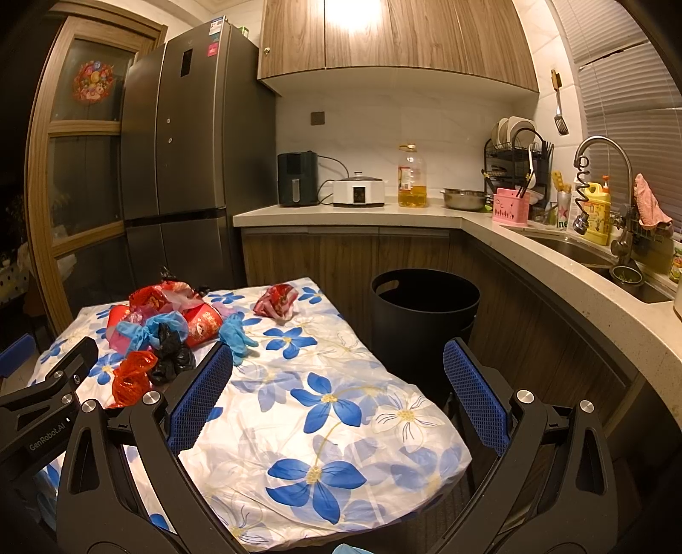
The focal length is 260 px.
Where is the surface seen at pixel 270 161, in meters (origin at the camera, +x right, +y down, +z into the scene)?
(-0.407, -0.663, 1.433)

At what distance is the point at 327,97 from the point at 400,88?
457 millimetres

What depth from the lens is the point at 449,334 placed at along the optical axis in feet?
1.335

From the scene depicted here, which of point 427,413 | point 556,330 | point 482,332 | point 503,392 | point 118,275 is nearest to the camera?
point 503,392

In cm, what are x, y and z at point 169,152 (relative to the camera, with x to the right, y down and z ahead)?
(-76.1, -53.3, 89.7)

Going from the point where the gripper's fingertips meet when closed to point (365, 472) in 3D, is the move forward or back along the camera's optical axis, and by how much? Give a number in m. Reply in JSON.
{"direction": "forward", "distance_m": 0.093}

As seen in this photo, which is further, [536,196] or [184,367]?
[536,196]

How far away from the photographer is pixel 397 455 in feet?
0.781

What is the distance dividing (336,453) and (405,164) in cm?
130.2

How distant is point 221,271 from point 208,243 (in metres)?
0.136

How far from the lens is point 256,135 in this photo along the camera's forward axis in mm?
1213

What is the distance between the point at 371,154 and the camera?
1.435 metres

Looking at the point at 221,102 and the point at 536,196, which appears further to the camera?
the point at 536,196

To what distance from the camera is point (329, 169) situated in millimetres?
1489

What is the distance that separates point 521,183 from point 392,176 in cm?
75.4

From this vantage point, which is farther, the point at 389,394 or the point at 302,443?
the point at 389,394

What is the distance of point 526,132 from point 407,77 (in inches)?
27.28

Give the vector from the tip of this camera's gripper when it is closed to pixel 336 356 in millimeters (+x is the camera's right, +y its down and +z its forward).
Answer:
(-4, 106, 291)

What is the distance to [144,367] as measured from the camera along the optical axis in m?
0.243

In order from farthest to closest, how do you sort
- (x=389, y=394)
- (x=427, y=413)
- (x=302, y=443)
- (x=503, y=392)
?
(x=389, y=394)
(x=427, y=413)
(x=302, y=443)
(x=503, y=392)

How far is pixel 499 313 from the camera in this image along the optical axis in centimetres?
62.7

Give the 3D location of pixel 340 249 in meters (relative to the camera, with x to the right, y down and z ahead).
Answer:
(0.010, -0.090, 1.079)

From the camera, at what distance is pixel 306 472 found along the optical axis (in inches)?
8.71

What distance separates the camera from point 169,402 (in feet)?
0.218

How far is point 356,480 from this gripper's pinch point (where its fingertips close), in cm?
21.0

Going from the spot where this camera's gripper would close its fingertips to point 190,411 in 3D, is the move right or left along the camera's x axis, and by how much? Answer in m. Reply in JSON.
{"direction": "left", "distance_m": 0.053}

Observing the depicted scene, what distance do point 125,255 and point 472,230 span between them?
5.782ft
